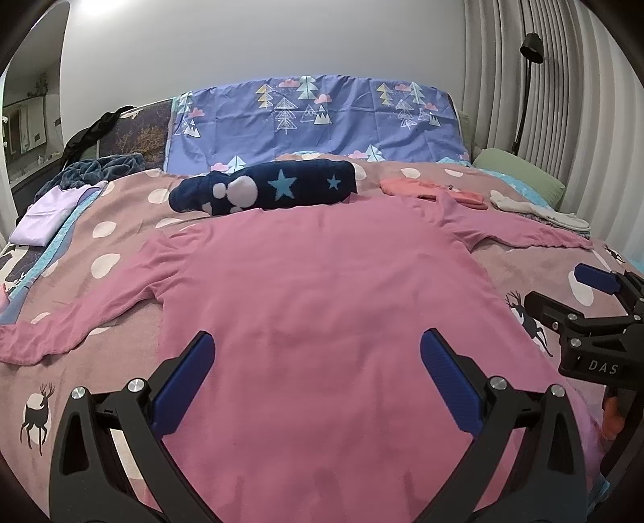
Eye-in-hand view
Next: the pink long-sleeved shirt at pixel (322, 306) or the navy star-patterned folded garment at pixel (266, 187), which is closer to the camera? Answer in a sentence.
Between the pink long-sleeved shirt at pixel (322, 306) and the navy star-patterned folded garment at pixel (266, 187), the lens is nearest to the pink long-sleeved shirt.
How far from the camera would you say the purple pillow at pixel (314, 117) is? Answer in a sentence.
From the viewpoint of this photo, the purple pillow at pixel (314, 117) is 38.2 in away.
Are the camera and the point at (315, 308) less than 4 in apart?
No.
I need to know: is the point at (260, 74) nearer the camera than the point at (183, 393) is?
No.
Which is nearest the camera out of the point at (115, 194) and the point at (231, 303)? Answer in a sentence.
In the depth comparison of the point at (115, 194) and the point at (231, 303), the closer one is the point at (231, 303).
